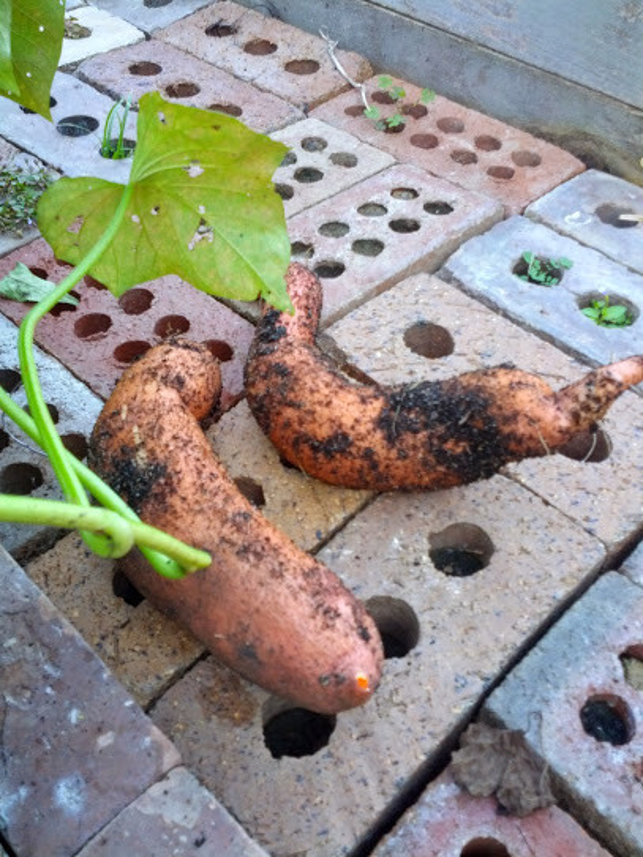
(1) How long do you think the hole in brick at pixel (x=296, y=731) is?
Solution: 1.3in
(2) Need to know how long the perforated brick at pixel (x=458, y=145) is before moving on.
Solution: 7.1in
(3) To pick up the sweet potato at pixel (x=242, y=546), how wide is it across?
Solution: 2.4in
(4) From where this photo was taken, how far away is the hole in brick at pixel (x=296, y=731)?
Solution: 25.1in
